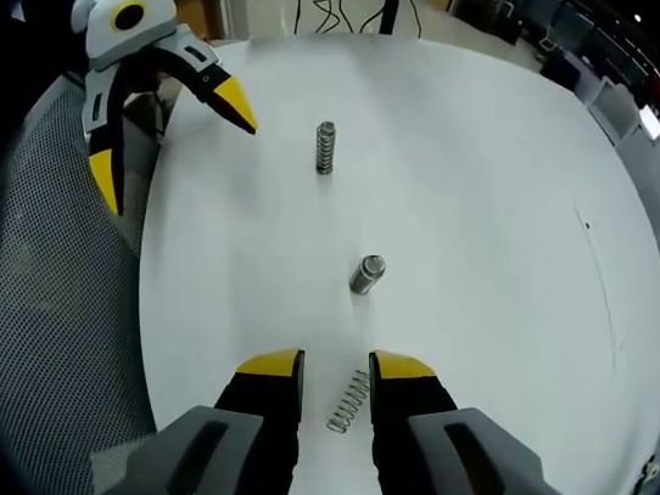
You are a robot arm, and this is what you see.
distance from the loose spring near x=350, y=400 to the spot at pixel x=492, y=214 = 23 cm
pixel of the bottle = not in the image
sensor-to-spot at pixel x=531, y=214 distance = 25 cm
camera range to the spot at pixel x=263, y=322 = 19 cm
